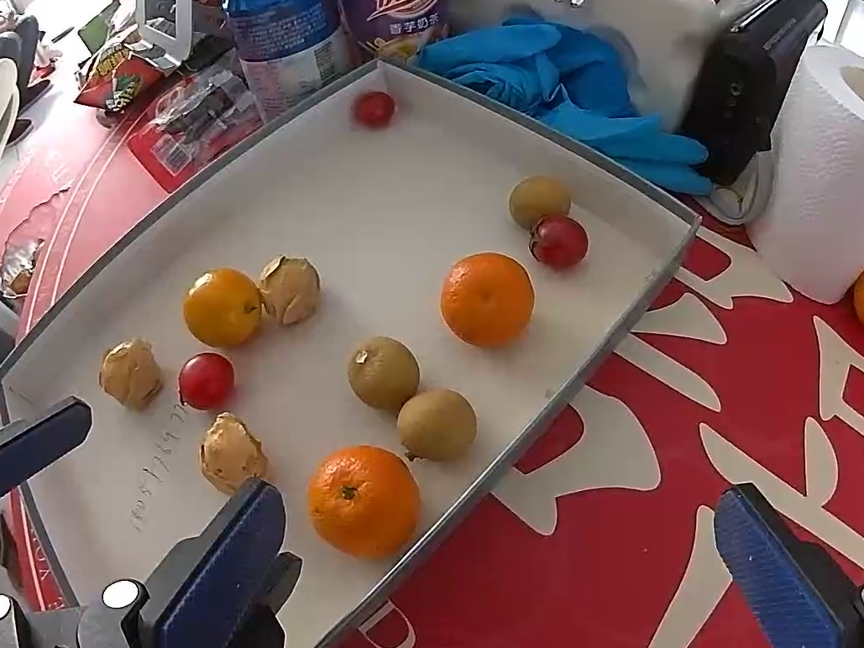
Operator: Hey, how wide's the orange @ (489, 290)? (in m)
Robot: About 0.034 meters.
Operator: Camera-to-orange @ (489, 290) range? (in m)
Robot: 0.187 meters.
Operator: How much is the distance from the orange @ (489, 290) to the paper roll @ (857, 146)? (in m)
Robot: ~0.157 meters
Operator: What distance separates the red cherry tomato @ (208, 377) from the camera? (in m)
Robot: Approximately 0.183 meters.
